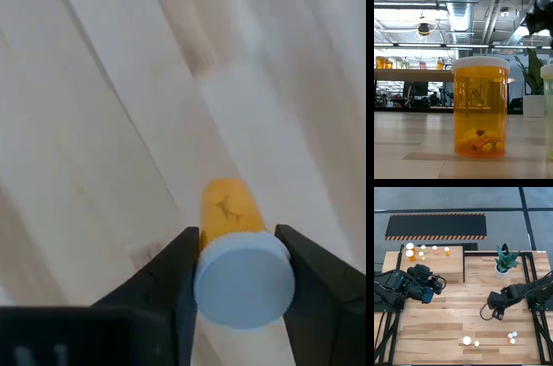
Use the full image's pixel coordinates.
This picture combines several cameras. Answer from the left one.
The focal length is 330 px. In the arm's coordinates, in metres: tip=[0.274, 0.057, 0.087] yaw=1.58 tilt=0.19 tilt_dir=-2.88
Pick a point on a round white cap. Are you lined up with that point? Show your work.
Round white cap: pixel (236, 267)
Spot straight below the gripper: (234, 240)
Gap right in the picture ~ -0.001 m
Gap up in the picture ~ 0.002 m
Picture right, in the arm's axes = (cos(yaw), sin(yaw)) = (cos(1.58), sin(1.58)) = (-0.009, 1.000)
Picture up, in the arm's axes = (-sin(yaw), cos(yaw)) = (-1.000, -0.009)
Move = gap right * picture right + gap up * picture up = -0.001 * (-0.009, 1.000) + 0.002 * (-1.000, -0.009) = (-0.002, -0.001) m
New position = tip + move = (0.274, 0.057) + (-0.002, -0.001) = (0.272, 0.056) m
Length of the move = sqrt((-0.002)**2 + (-0.001)**2) = 0.002 m
Lined up (within 0.02 m)? 0.002 < 0.02, so yes
